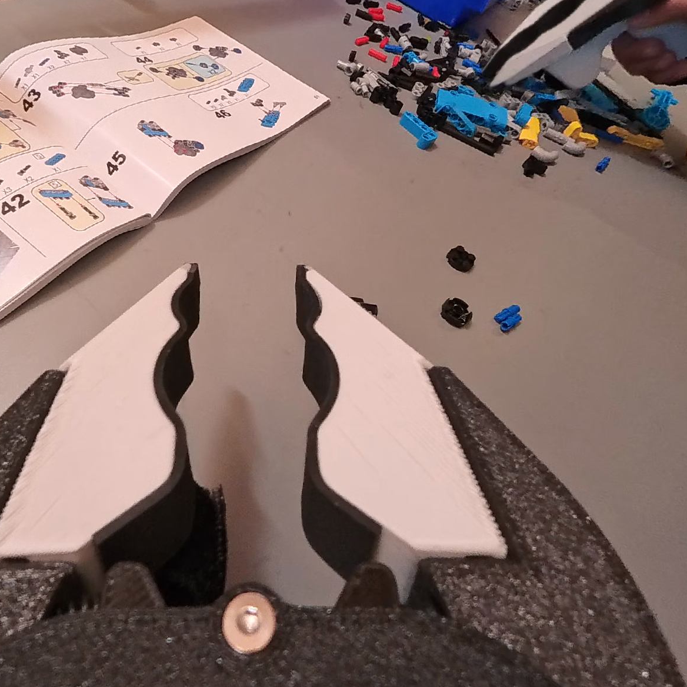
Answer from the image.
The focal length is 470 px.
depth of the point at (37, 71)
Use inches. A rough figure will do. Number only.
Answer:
9
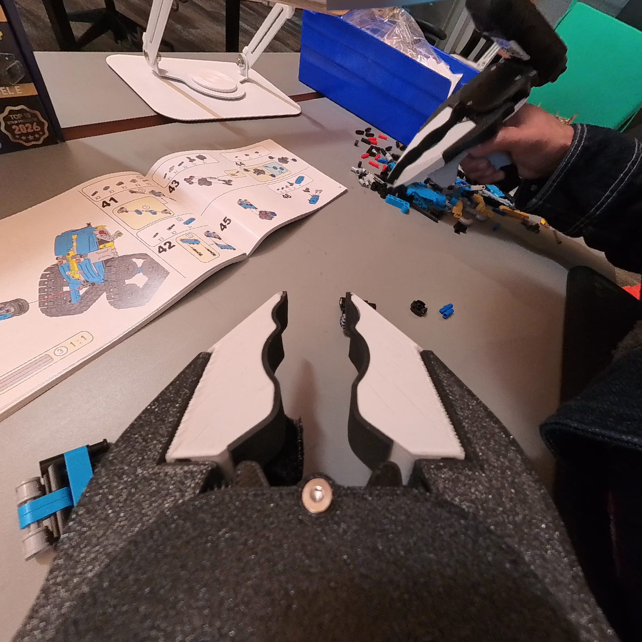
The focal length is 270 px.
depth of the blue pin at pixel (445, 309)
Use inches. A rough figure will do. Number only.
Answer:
10
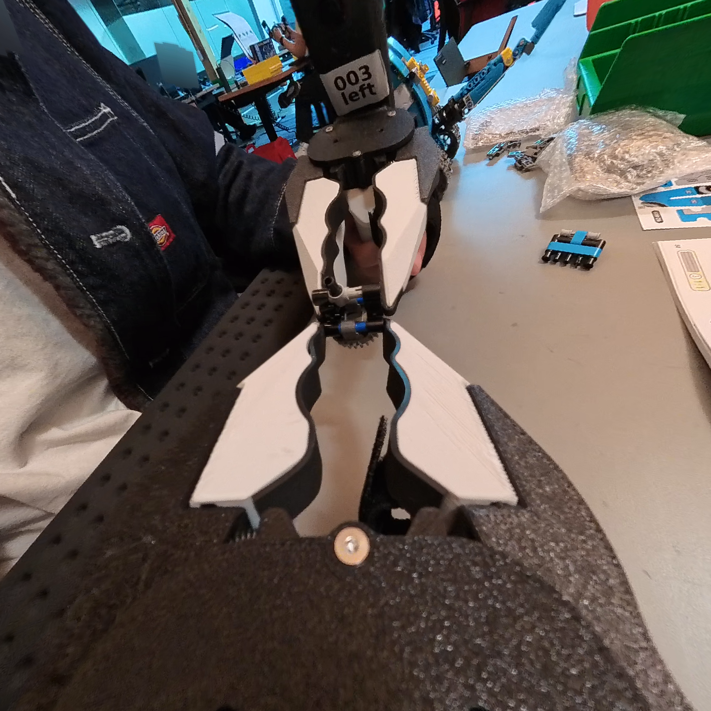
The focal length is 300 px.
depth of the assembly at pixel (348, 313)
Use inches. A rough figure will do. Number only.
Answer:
6
